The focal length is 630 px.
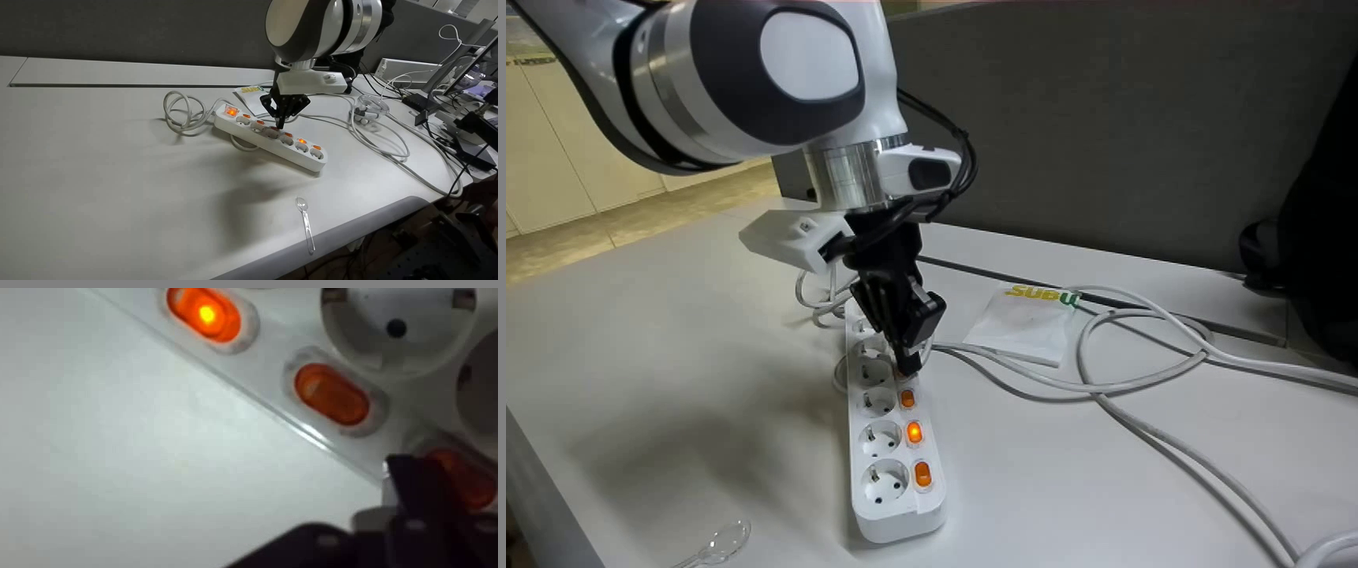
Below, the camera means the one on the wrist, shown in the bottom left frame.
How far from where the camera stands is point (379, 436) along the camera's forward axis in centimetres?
17.4

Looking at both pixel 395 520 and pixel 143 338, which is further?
pixel 143 338

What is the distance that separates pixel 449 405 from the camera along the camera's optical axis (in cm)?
16.4

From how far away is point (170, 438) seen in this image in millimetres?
236

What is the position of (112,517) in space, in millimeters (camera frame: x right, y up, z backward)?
(-53, -35, -251)

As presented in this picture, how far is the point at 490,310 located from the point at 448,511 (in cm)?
5.4

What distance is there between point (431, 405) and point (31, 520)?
6.66 inches

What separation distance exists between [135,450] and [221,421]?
3.6cm

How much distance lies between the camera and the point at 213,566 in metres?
0.25

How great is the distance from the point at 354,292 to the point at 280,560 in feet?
0.28

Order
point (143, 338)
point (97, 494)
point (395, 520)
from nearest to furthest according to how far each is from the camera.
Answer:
point (395, 520), point (143, 338), point (97, 494)

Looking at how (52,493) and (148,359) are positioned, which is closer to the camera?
(148,359)

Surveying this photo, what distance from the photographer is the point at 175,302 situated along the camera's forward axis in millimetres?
174

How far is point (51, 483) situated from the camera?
0.826 ft

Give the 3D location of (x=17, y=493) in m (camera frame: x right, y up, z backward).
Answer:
(-0.090, -0.026, -0.256)

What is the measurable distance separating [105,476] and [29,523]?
0.04 meters

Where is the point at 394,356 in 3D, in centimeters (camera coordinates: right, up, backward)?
(4.0, 2.0, -17.0)

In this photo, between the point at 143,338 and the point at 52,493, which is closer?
the point at 143,338

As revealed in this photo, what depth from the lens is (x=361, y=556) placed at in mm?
123

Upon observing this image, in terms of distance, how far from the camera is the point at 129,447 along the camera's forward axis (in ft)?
0.79

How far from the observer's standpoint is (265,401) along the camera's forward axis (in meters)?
0.18

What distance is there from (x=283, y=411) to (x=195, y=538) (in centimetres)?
8.8

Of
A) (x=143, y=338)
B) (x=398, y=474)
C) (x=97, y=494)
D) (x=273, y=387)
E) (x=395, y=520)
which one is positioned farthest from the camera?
(x=97, y=494)
